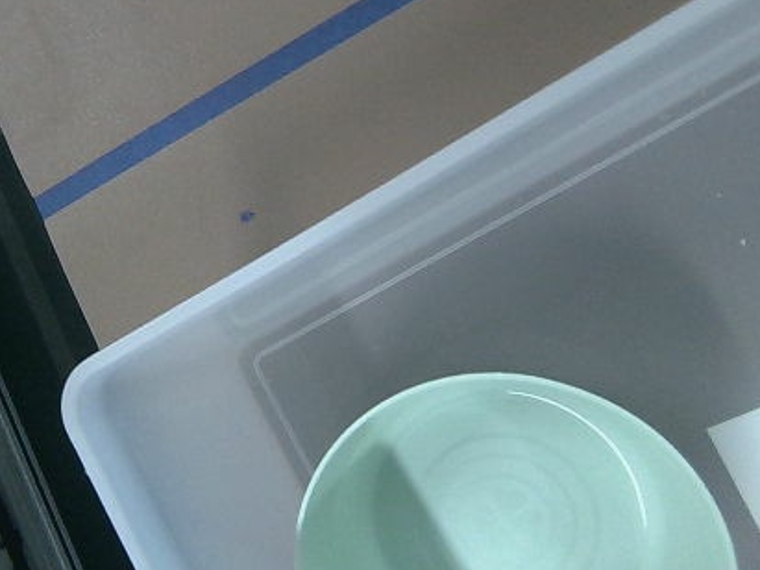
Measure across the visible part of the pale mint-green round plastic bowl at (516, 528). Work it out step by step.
True span ≈ 11.5 cm
Opposite edges: (298, 524), (725, 524)
Span in the image = 725 - 298 = 427 px
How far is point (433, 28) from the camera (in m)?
0.296
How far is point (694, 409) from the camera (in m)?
0.270
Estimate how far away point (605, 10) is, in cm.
27.8
